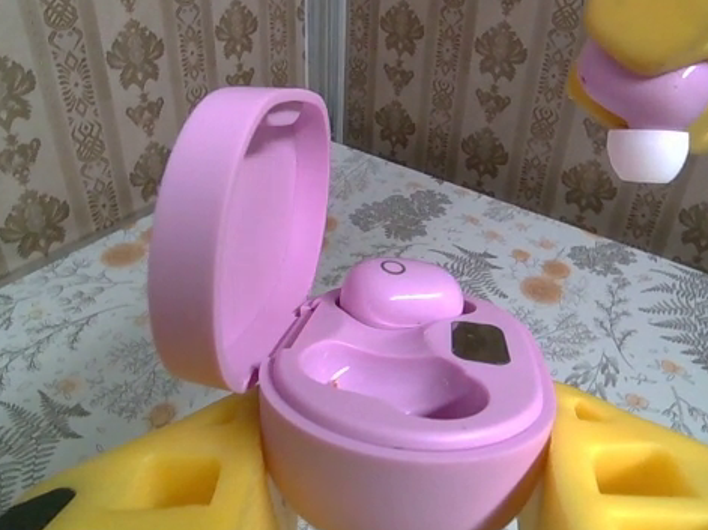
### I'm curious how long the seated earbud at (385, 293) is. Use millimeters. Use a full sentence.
The physical length of the seated earbud at (385, 293) comes to roughly 20 mm.

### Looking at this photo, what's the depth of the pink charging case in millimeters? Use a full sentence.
The depth of the pink charging case is 80 mm.

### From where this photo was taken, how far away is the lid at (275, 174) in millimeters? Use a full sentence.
In camera coordinates, the lid at (275, 174) has a depth of 99 mm.

